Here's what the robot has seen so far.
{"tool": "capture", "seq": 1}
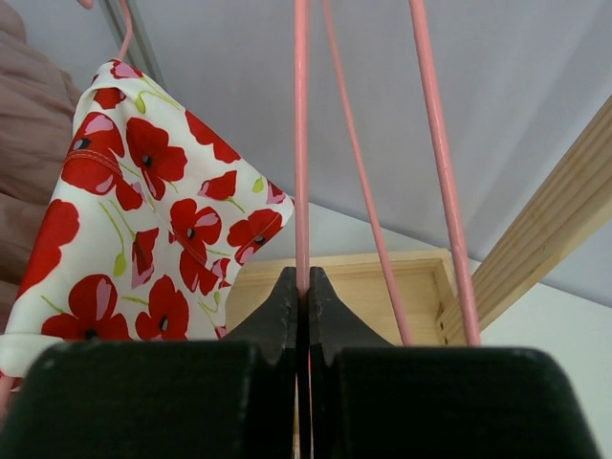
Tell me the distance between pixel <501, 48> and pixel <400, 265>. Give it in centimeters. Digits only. 30.1
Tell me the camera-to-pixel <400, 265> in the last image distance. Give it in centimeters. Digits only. 53.9
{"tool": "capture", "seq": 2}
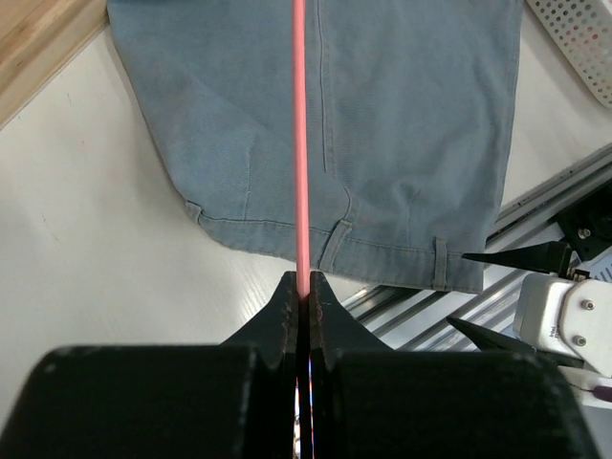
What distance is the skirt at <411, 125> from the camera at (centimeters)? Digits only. 42.7
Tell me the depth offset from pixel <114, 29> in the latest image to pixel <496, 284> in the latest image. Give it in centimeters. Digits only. 8.1
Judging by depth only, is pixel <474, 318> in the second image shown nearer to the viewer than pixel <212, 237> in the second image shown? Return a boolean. false
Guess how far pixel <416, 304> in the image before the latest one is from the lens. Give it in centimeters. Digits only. 53.1
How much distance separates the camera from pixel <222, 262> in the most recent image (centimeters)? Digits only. 35.7
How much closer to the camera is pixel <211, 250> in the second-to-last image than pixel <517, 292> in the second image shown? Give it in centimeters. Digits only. 10.4
